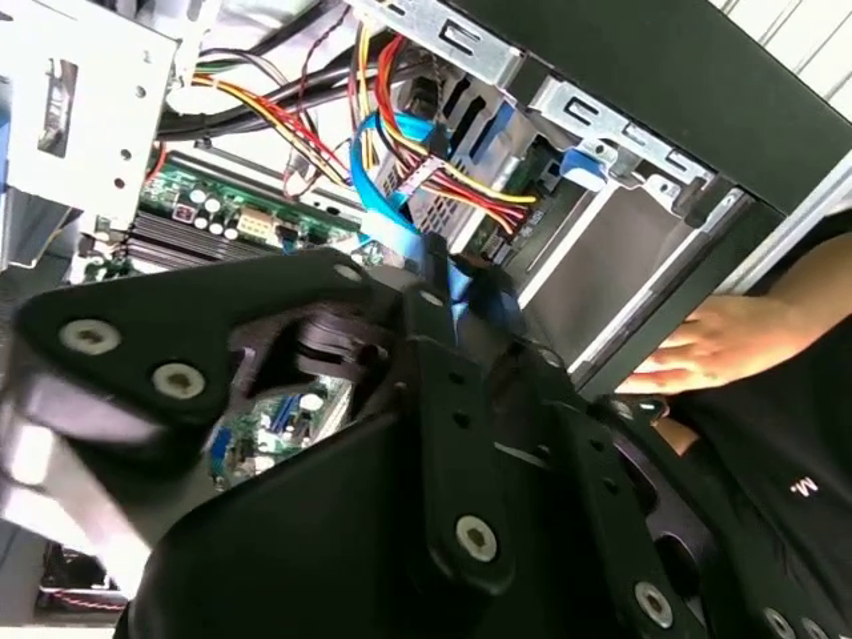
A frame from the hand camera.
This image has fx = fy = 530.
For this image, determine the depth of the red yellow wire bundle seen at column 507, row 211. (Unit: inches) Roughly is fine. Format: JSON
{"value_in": 8}

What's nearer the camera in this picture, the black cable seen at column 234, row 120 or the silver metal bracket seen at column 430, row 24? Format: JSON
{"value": "silver metal bracket"}

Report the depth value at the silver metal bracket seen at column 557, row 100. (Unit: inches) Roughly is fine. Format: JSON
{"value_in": 6}

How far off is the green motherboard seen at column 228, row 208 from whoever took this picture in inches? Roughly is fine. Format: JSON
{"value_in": 13}

